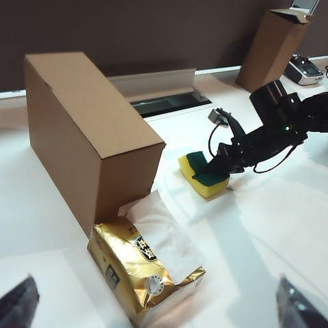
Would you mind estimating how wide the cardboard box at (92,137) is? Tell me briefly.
It's about 0.259 m across.
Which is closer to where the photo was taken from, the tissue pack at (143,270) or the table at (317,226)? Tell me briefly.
The nearer one is the tissue pack.
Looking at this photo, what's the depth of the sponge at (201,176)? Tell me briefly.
Roughly 0.600 m from the viewpoint.
